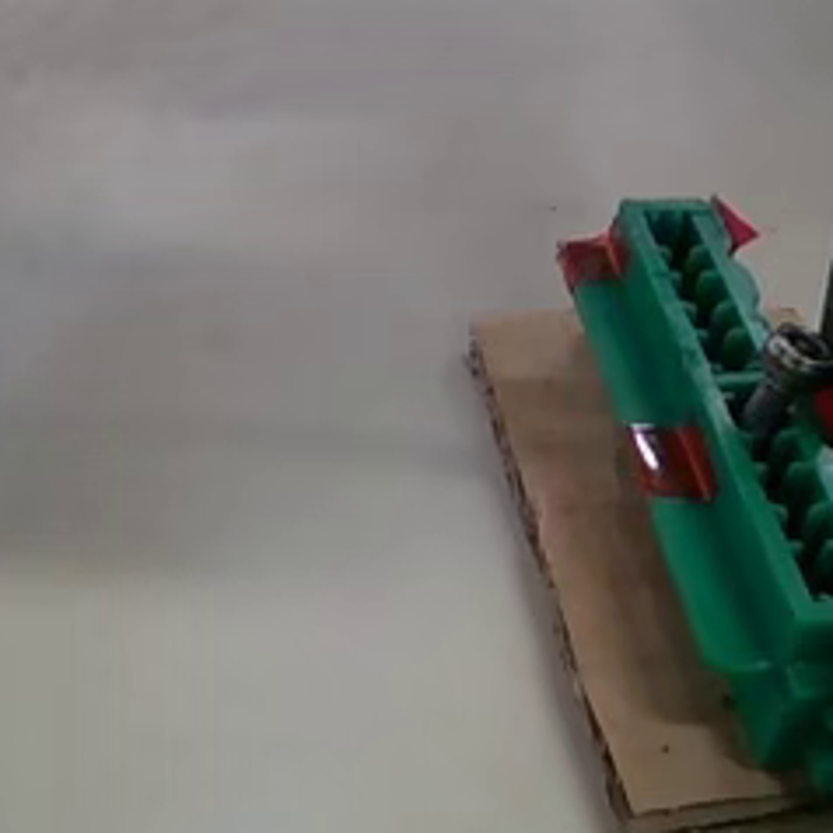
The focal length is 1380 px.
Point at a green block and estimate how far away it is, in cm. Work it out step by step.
Position in the image: (803, 607)
Edges: (658, 542), (830, 449)
Apparent span = sqrt((830 - 658)^2 + (542 - 449)^2) = 196 px
Physical span ≈ 1.3 cm
Distance from the camera = focal length * physical span / apparent span = 1380 * 1.3 / 196 = 9.2 cm
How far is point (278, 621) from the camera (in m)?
0.10
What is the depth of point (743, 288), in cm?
10.8
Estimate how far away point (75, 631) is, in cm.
10.2
